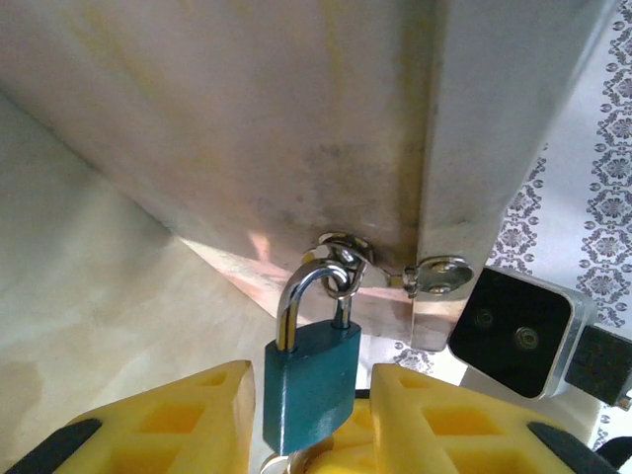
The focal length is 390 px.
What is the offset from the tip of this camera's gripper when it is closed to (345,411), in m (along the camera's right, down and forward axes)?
(0.008, 0.008, 0.002)

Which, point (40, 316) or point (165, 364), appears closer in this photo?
point (40, 316)

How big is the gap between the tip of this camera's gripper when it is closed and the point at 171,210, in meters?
0.055

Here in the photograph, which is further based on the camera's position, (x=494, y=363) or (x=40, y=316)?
(x=494, y=363)

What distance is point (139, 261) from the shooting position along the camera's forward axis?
0.104m

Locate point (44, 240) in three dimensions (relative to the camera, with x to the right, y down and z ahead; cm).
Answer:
(-5.3, 0.0, 7.7)

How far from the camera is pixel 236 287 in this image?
0.159 m

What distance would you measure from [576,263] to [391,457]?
0.663 meters

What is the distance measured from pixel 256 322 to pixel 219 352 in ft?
0.109

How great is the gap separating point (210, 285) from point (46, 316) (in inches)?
2.51

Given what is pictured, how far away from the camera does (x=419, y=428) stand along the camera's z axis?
0.206ft

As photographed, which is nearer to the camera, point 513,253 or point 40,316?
point 40,316

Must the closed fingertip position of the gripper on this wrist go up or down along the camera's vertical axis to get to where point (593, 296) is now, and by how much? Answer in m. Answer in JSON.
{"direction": "down", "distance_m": 0.053}

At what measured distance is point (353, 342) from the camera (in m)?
0.095

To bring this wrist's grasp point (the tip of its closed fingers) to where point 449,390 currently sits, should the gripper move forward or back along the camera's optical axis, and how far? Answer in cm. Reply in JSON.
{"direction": "back", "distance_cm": 1.8}

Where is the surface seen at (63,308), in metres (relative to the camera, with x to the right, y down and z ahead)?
(-0.053, 0.015, 0.083)

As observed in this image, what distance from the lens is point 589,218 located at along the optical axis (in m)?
0.594

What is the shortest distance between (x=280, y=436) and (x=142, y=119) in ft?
0.229

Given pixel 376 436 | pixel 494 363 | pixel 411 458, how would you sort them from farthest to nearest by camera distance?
1. pixel 494 363
2. pixel 376 436
3. pixel 411 458

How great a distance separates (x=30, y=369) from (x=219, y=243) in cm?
5.3

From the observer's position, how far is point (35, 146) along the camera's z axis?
73 mm

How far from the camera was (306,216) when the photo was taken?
83 millimetres

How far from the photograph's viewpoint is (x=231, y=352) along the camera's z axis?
0.162 meters

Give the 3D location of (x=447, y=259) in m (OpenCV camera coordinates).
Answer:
(0.028, 0.004, 0.078)

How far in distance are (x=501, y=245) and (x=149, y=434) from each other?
0.664 meters

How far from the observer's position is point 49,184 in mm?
77

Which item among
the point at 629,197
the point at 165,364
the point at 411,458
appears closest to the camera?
the point at 411,458
